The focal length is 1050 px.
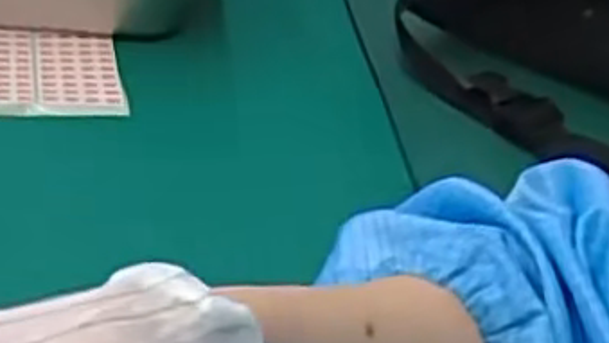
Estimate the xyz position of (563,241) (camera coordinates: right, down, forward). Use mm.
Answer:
(92, 25, 394)

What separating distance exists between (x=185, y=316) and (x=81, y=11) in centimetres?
43.4

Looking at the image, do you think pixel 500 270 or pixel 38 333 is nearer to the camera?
pixel 38 333

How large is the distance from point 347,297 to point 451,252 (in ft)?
0.189

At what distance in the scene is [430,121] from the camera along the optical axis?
0.615 metres

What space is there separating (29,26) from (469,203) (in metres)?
0.348

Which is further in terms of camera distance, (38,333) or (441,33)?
(441,33)

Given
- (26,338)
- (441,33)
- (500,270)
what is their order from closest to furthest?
(26,338) < (500,270) < (441,33)

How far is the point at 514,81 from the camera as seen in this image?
0.630m

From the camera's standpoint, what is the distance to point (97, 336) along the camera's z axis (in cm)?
23.3

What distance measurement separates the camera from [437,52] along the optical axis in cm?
65.9

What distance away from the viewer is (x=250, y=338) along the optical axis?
25.8 centimetres

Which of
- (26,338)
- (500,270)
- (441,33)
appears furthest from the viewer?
(441,33)

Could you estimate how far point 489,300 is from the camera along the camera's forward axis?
0.371 m

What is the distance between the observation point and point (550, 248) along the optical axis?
1.288 ft

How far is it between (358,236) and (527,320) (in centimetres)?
8.0

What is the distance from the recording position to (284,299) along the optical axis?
0.315 m

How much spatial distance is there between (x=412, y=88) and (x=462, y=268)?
0.264 meters

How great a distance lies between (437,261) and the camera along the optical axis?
38.2 cm

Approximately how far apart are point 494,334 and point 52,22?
0.388 meters

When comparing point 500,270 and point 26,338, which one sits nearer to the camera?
point 26,338

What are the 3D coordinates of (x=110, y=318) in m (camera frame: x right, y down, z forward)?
(-0.044, 0.034, 0.240)

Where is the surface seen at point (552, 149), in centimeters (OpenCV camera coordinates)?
(13.5, -1.2, 59.8)
